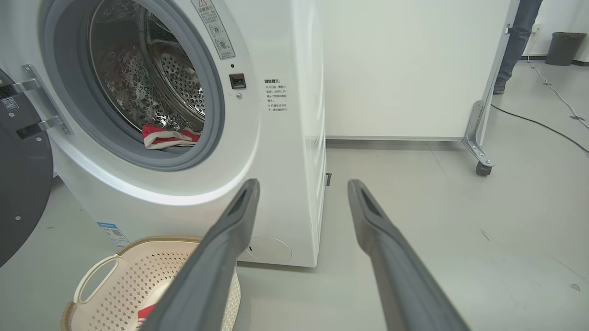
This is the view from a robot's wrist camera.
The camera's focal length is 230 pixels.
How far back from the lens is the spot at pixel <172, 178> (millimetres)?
approx. 459 millimetres

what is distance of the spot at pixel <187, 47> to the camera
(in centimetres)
approx. 30.1 centimetres

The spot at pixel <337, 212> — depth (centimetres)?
approx. 73.3 centimetres

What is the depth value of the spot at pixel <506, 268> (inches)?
approx. 20.6 inches

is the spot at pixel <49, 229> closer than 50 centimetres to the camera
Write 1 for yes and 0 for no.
0

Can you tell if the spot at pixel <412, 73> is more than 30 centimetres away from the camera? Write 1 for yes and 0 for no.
1

